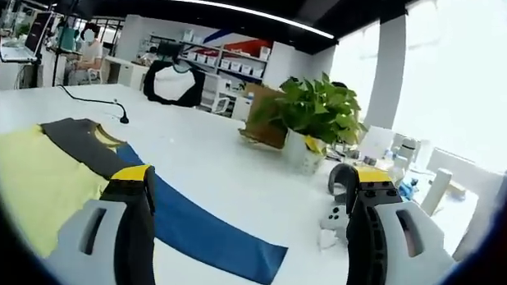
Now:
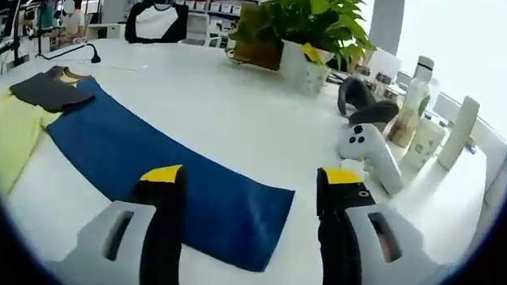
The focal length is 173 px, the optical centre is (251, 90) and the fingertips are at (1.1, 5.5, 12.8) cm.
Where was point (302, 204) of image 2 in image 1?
[292, 259]
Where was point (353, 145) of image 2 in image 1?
[331, 221]
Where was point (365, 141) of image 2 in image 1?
[338, 219]
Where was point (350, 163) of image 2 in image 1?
[327, 232]
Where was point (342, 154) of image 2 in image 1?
[322, 226]
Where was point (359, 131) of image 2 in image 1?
[336, 211]
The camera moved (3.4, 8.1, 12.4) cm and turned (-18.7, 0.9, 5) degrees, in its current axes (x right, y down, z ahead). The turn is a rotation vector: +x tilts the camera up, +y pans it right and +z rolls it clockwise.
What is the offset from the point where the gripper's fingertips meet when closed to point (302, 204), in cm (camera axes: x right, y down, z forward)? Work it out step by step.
In image 1: (292, 259)
Lens distortion: too large to triangulate
Estimated depth ≈ 13.7 cm
Right of the camera ≈ 4.9 cm
Down from the camera ≈ 11.1 cm
Offset = (right, down, depth) - fingertips = (4.9, 11.1, 13.7) - (1.1, 5.5, 12.8) = (3.8, 5.6, 0.9) cm
Between the fingers? no
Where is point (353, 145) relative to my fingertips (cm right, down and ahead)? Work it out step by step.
In image 1: (331, 221)
Lens distortion: too large to triangulate
Estimated depth ≈ 20.4 cm
Right of the camera ≈ 14.4 cm
Down from the camera ≈ 7.8 cm
Offset = (right, down, depth) - fingertips = (14.4, 7.8, 20.4) - (1.1, 5.5, 12.8) = (13.3, 2.3, 7.6) cm
Between the fingers? no
